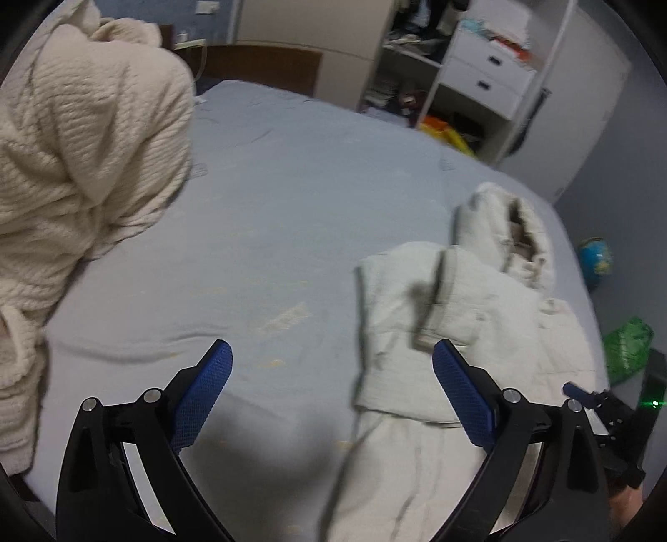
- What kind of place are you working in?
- I'm in a bedroom, over a bed with a pale grey-blue sheet.
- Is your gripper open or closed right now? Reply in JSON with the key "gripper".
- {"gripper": "open"}
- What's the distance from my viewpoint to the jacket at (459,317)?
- 22.3 centimeters
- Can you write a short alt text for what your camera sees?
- A cream-coloured garment lies partly folded on a bed, with a bunched-up, textured cream blanket to the left and open shelves behind.
